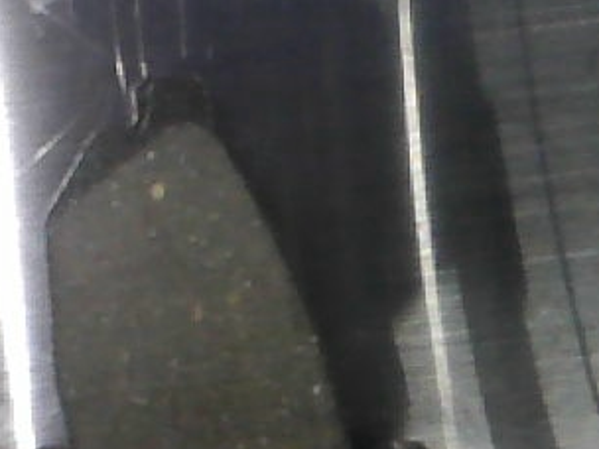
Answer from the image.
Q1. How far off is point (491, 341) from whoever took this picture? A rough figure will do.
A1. 5 inches

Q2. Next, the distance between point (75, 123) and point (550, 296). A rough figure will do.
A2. 3 inches

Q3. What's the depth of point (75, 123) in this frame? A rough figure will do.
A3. 5 inches

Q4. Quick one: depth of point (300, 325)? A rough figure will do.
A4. 5 inches

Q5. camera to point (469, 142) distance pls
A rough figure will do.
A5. 5 inches

